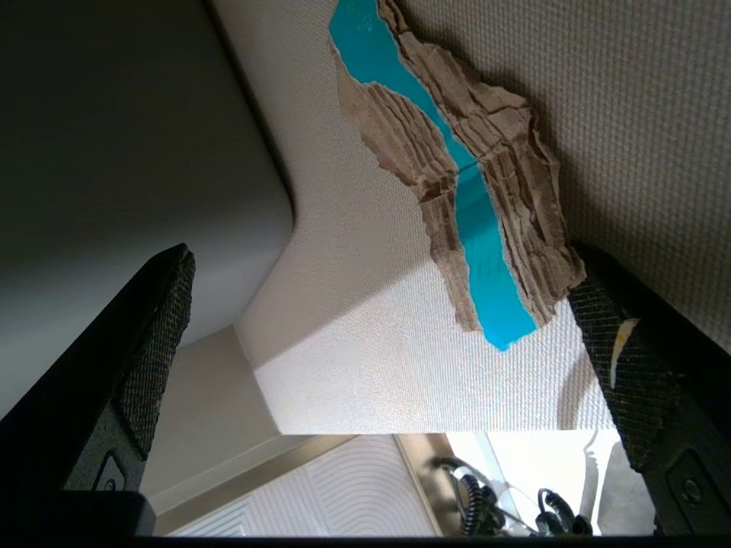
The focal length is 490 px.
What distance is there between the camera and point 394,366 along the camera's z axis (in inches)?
9.13

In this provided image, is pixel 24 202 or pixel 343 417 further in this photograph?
pixel 343 417

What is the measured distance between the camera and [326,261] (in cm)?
25.8

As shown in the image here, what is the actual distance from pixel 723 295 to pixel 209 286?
9.64 inches

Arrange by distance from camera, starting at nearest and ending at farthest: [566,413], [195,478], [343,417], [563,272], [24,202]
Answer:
[563,272] < [566,413] < [24,202] < [343,417] < [195,478]

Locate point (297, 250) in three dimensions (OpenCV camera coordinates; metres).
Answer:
(-0.040, -0.013, 0.287)

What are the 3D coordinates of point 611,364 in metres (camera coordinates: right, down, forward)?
(0.048, 0.018, 0.099)

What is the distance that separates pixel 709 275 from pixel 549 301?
3.5 centimetres

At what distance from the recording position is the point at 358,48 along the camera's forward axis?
0.16 meters

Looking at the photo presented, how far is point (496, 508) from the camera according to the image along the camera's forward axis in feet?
3.11

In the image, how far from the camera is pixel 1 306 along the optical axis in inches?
7.44

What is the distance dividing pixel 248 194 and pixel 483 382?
14.5cm

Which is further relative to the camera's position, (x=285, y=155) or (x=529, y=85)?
(x=285, y=155)

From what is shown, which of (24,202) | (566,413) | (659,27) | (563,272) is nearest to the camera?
(659,27)

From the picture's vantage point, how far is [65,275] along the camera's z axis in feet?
0.66

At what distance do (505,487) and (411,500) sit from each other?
19.8 cm

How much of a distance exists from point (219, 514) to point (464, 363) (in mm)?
840

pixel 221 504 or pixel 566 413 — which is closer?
pixel 566 413

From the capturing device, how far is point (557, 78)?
116 millimetres

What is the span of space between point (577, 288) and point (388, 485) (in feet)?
3.27

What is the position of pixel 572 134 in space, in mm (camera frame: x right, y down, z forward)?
(48, -32, 118)

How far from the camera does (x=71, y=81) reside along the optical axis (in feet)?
0.73

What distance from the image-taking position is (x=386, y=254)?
206mm
